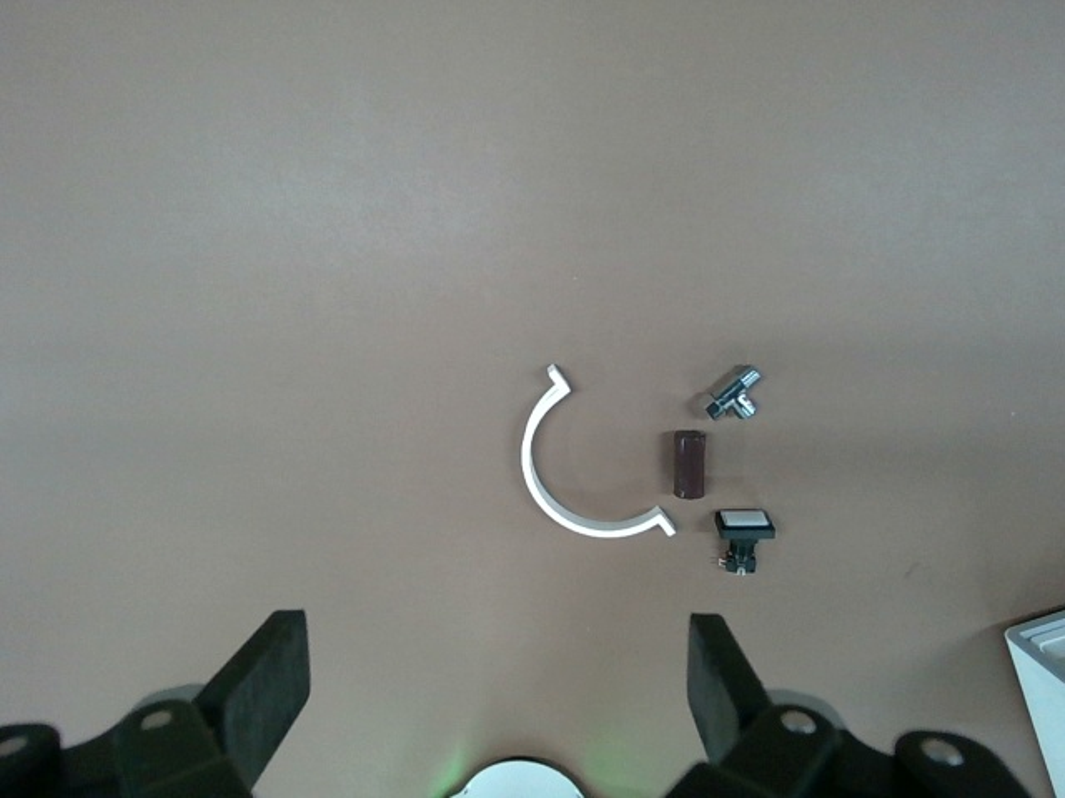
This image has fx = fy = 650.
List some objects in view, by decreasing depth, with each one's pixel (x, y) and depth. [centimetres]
white curved plastic part: [654, 517], 62.6 cm
black plastic part: [743, 541], 61.9 cm
dark brown cylinder: [689, 446], 60.3 cm

